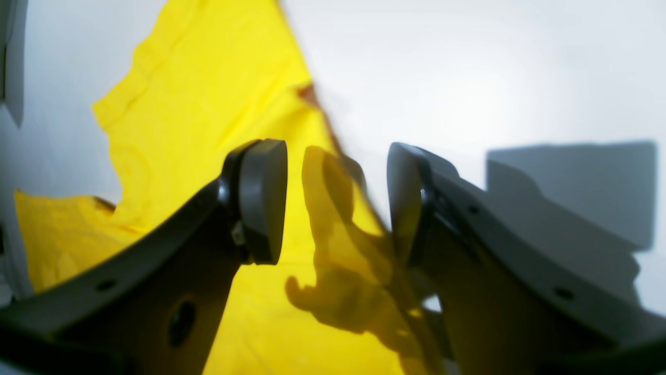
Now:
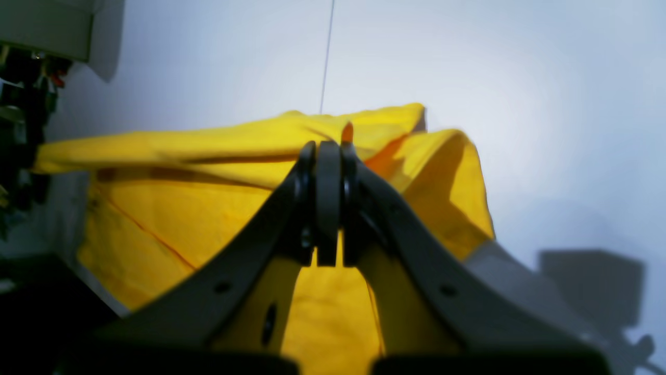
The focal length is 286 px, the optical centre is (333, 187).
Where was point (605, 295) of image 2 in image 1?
out of view
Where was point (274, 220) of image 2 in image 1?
on the gripper
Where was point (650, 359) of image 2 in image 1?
out of view
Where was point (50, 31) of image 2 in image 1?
out of view
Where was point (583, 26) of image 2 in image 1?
out of view
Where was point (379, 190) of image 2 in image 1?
on the gripper
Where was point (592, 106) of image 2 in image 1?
out of view
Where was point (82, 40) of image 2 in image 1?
out of view
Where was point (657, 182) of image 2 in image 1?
out of view
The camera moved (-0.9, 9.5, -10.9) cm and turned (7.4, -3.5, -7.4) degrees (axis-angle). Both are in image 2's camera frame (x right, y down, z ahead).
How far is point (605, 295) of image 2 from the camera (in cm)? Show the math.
Match in image 1: out of view, so can't triangulate
Depth by eye: about 14.8 cm
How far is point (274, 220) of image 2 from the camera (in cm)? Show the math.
Match in image 1: it moves with the camera, so can't triangulate
Depth by eye: about 7.8 cm
